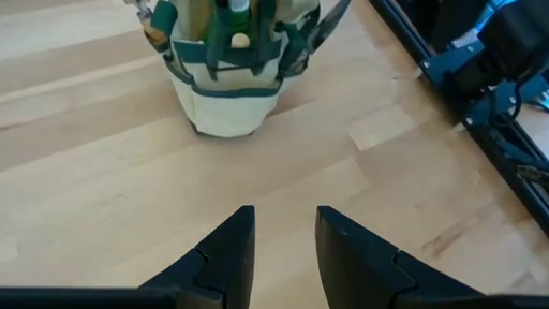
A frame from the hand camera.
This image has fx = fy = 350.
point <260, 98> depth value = 14.0 in
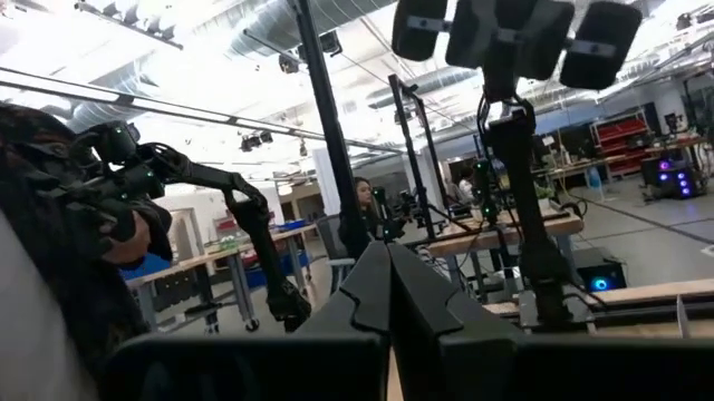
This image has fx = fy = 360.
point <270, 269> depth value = 36.0 in
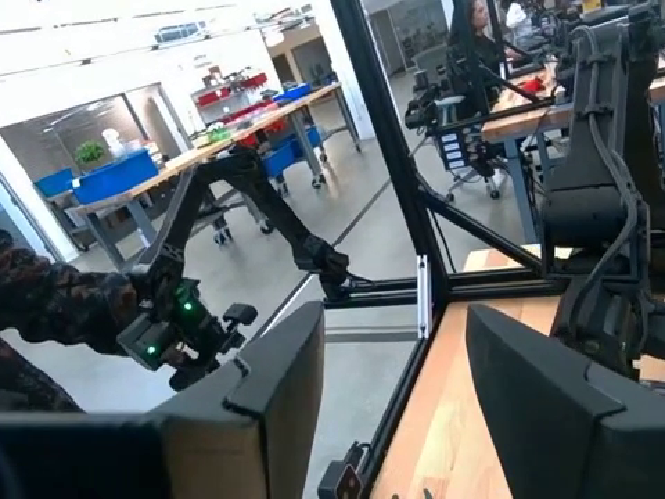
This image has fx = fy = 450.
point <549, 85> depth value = 80.0 in
